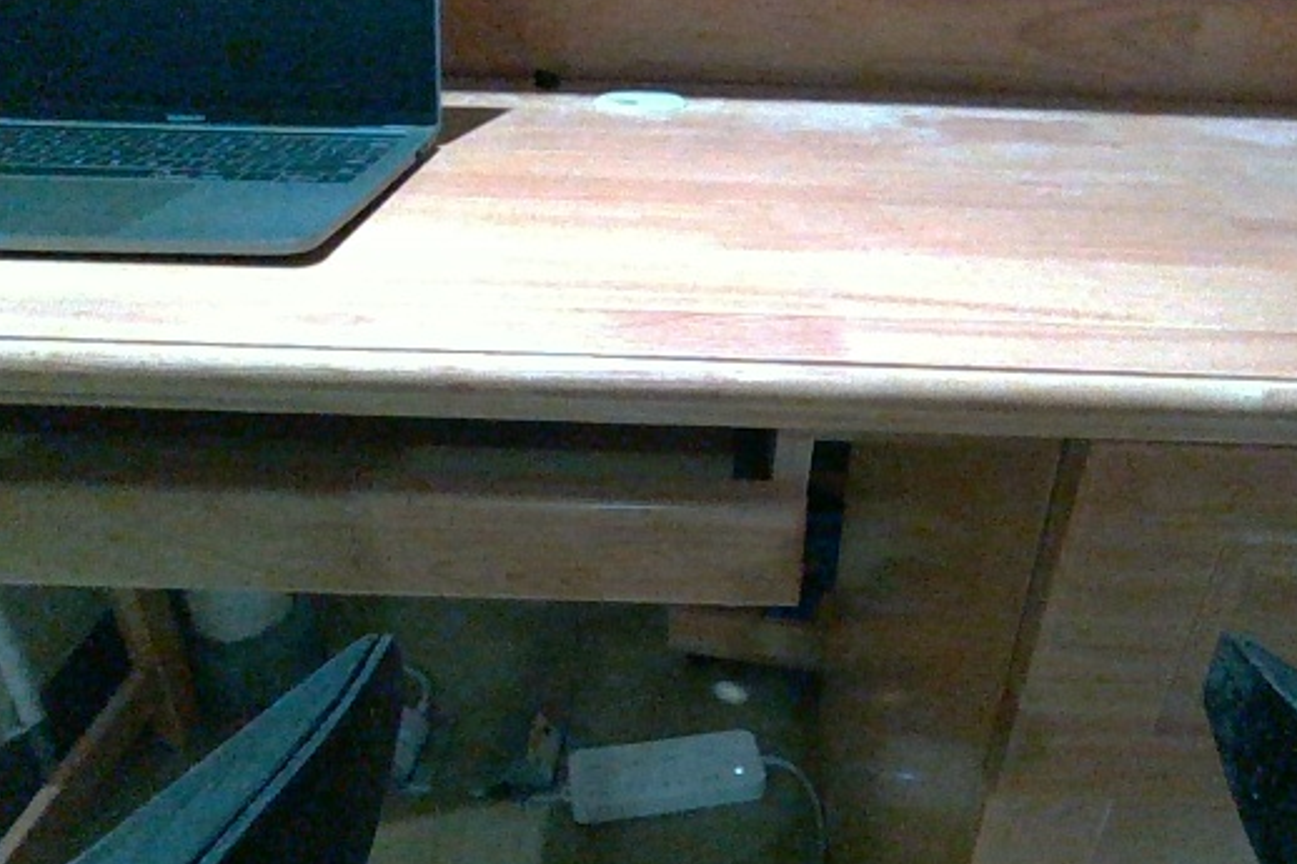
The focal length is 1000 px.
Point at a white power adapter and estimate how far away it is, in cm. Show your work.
Pixel: (642, 787)
Opposite edges: (568, 789), (762, 764)
Size in pixels = sqrt((762 - 568)^2 + (789 - 764)^2) = 196 px
Physical size ≈ 20.7 cm
Depth = focal length * physical size / size in pixels = 1000 * 20.7 / 196 = 105.6 cm
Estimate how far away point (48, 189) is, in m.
0.465
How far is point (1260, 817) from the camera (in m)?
0.092
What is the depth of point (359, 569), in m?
0.361
